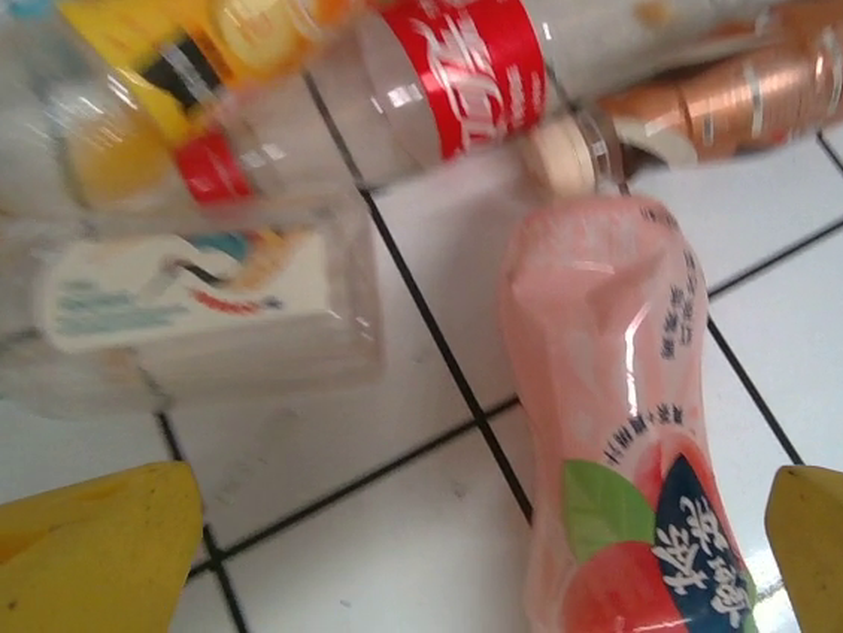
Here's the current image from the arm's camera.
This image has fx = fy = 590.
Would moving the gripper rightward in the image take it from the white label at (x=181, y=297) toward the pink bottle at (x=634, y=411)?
Yes.
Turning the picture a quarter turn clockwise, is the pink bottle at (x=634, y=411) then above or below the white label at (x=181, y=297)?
Below.
